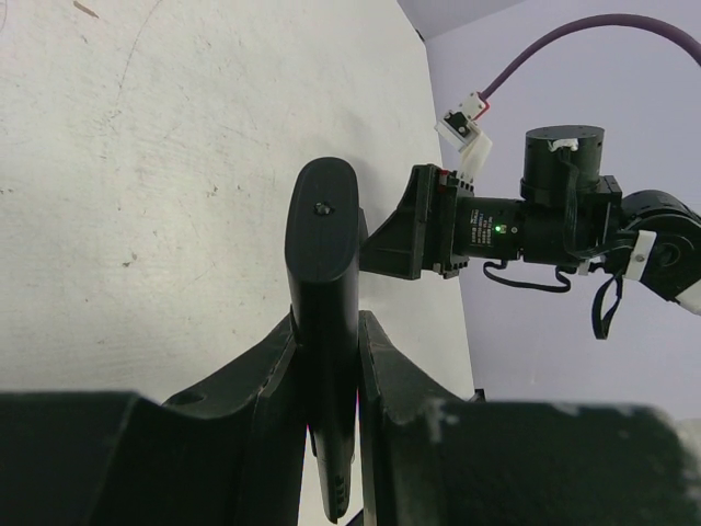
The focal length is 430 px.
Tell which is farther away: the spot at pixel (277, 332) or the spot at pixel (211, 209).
spot at pixel (211, 209)

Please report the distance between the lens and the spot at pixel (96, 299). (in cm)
20.1

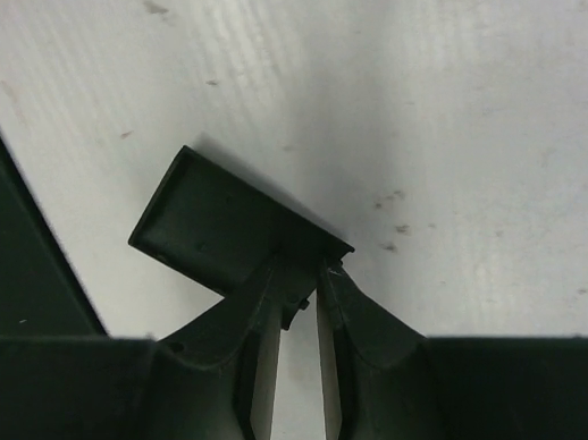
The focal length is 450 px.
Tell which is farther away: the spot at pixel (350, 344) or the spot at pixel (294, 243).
spot at pixel (294, 243)

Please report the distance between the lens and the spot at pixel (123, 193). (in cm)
15.0

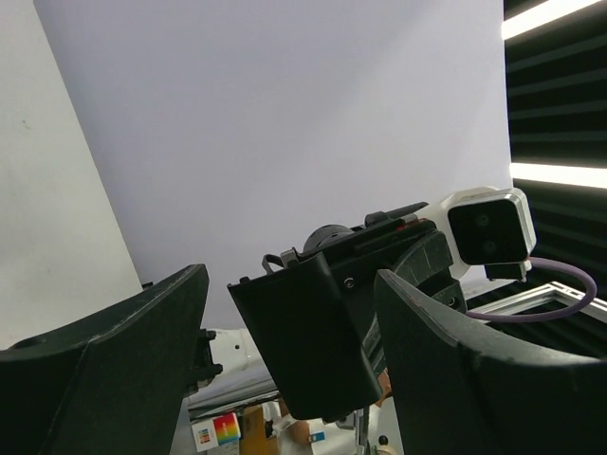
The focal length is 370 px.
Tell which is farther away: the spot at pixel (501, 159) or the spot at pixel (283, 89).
spot at pixel (501, 159)

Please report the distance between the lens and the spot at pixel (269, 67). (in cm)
73.6

